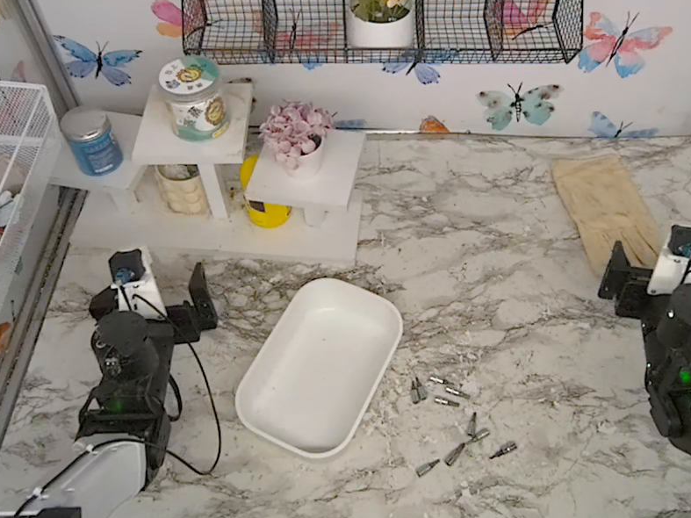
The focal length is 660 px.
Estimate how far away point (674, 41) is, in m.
1.11
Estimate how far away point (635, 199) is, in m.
1.14
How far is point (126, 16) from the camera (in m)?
1.06
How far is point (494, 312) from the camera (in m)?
1.01
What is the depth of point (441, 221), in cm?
111.4
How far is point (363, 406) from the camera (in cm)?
84.5
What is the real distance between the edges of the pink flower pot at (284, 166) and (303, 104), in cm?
8.8
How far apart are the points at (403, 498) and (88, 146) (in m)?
0.63
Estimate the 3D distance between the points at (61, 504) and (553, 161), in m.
0.95
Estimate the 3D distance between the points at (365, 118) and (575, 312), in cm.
52.5
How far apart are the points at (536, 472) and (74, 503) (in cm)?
58.2
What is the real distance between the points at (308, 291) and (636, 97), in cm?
68.3
